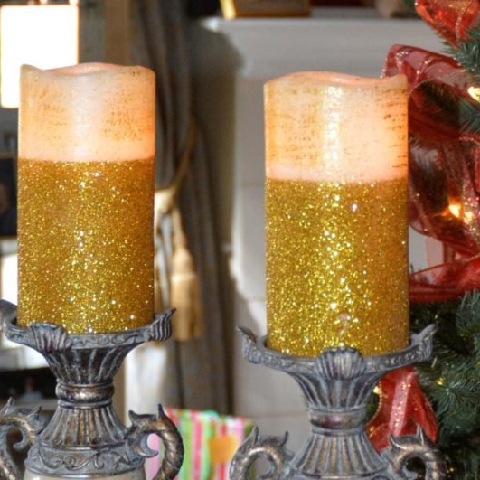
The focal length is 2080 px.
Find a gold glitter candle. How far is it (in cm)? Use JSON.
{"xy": [337, 213], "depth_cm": 114.9}
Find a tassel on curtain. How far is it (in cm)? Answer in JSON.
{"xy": [177, 257], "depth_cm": 269.3}
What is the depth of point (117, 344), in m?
1.199
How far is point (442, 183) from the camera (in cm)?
149.9
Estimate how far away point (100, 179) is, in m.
1.193
